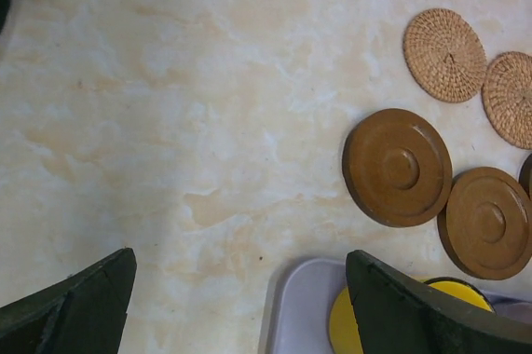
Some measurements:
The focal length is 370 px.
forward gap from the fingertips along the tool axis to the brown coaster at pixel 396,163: 6.6 inches
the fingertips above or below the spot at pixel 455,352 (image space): Above
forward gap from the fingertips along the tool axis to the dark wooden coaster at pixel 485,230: 5.2 inches
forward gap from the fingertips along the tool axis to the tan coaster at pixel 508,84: 10.6 inches
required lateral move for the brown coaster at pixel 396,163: Right
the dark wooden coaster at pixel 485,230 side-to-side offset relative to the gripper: Right: 9.3 inches
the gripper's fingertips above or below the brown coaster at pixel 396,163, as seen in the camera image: Below
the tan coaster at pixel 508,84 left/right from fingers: Right: 11.0 inches
